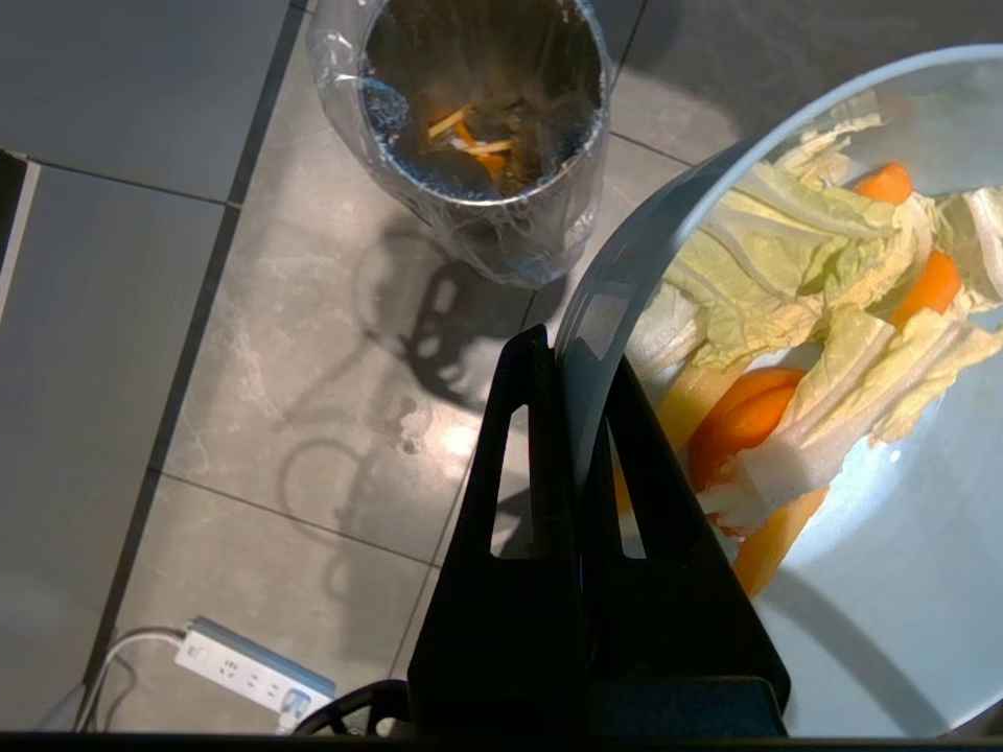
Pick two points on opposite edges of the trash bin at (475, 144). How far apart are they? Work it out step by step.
True size ≈ 20.8 cm
Opposite edges: (347, 144), (605, 144)
Size in pixels = 605 − 347 = 258 px
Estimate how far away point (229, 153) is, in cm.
68.8
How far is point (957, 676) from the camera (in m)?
0.153
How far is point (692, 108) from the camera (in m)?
0.818
